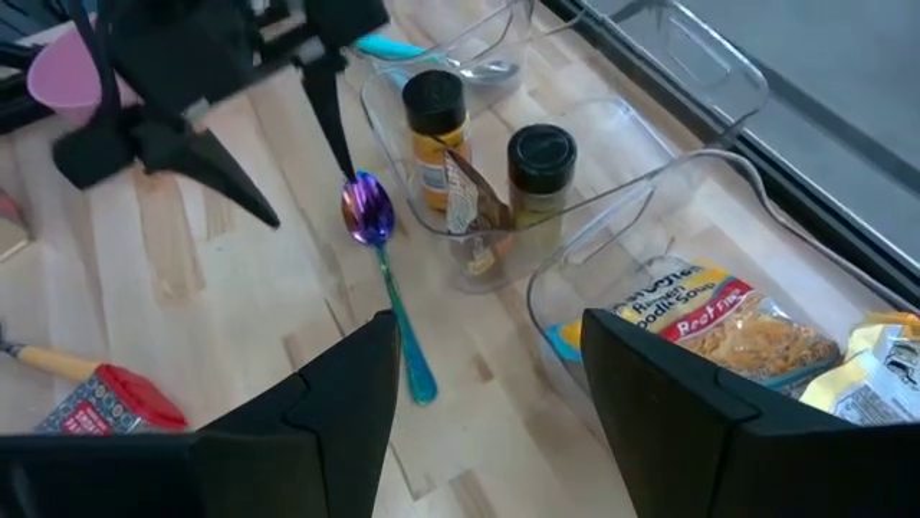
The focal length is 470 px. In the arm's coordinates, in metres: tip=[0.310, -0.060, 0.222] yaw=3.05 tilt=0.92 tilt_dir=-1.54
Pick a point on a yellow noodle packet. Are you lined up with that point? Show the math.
Yellow noodle packet: at (700, 324)
Going straight down, the gripper lands at: (530, 467)
Error right in the picture ≈ 0.106 m
Error up in the picture ≈ 0.068 m
Picture right, in the arm's axes = (cos(yaw), sin(yaw)) = (cos(3.05), sin(3.05)) = (-0.996, 0.091)
Picture up, in the arm's axes = (-sin(yaw), cos(yaw)) = (-0.091, -0.996)
Move = error right × picture right + error up × picture up = 0.106 × (-0.996, 0.091) + 0.068 × (-0.091, -0.996) = (-0.112, -0.058) m
Goal = tip + move = (0.310, -0.060) + (-0.112, -0.058) = (0.198, -0.118) m
Distance to move = √((-0.112)² + (-0.058)²) = 0.126 m
Lined up (within 0.02 m)? 0.126 ≥ 0.02, so no
